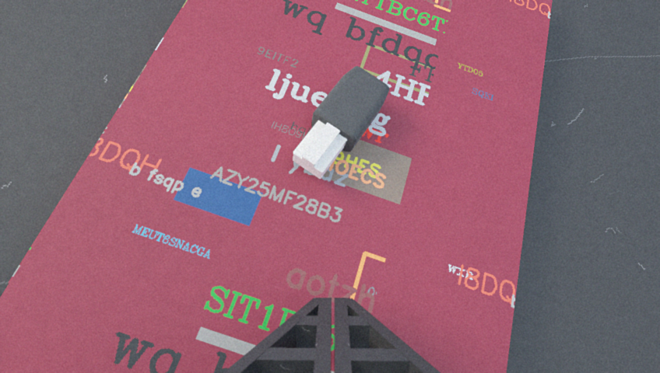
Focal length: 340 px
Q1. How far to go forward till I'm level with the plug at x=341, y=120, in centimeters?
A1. 3.3 cm

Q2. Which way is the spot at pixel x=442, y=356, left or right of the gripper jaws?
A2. Right

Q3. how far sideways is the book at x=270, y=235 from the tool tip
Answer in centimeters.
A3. Left: 2.0 cm

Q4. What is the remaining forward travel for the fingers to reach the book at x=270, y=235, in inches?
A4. 0.8 in

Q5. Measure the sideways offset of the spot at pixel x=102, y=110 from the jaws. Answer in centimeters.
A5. Left: 8.9 cm

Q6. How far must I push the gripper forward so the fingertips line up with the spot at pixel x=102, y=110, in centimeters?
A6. 5.3 cm

